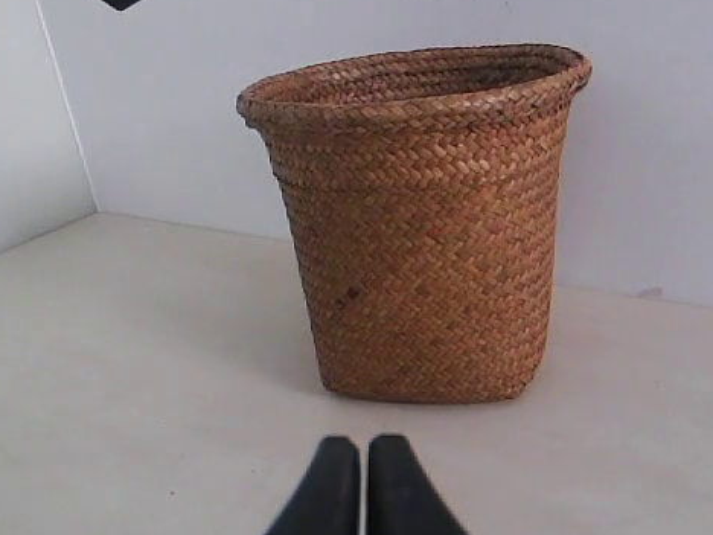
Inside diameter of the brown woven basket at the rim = 10 in
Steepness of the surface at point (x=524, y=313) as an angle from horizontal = 90 degrees
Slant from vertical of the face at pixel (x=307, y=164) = 11 degrees
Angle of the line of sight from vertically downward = 67 degrees
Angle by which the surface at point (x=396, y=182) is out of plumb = 15 degrees
